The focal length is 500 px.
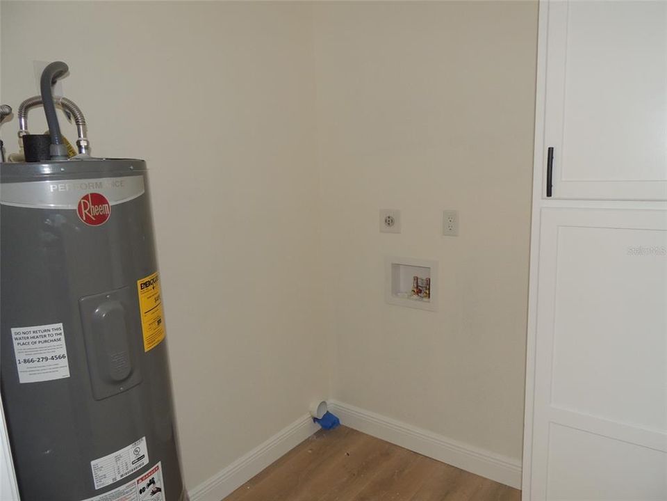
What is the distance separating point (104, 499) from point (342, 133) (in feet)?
5.89

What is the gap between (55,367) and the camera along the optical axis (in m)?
1.06

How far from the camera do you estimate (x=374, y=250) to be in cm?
243

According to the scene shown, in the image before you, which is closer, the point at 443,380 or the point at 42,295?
the point at 42,295

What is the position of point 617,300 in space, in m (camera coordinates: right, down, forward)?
(0.82, 0.15, 1.46)

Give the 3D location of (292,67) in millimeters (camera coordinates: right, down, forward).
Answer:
(-188, -847, 2334)

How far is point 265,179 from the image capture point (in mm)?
2234

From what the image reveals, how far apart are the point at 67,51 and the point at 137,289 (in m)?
0.86

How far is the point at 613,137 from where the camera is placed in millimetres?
1400

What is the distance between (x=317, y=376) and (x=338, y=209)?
0.89 meters

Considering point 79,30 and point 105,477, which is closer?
point 105,477

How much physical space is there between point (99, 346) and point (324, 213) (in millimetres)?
1592

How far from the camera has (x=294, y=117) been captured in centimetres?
237

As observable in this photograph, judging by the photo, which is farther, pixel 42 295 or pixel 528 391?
pixel 528 391

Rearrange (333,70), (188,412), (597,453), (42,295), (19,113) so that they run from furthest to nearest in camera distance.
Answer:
(333,70), (188,412), (597,453), (19,113), (42,295)

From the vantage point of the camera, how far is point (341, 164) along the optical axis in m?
2.46

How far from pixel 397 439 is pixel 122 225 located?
6.19ft

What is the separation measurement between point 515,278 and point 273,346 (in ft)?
3.68

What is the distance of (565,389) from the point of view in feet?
5.18

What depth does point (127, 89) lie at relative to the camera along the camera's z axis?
169cm

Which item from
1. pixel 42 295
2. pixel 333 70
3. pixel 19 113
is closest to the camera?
pixel 42 295

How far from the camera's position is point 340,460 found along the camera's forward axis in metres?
2.40

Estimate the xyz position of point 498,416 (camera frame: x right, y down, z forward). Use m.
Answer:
(0.71, 0.72, 2.18)
